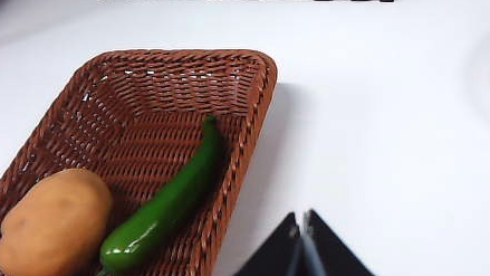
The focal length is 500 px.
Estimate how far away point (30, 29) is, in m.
0.671
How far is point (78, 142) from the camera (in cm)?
44.6
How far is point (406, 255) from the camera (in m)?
0.364
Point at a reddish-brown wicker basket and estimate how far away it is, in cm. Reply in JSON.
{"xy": [123, 121], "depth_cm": 48.8}
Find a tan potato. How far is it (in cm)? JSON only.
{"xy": [54, 229], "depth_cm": 34.4}
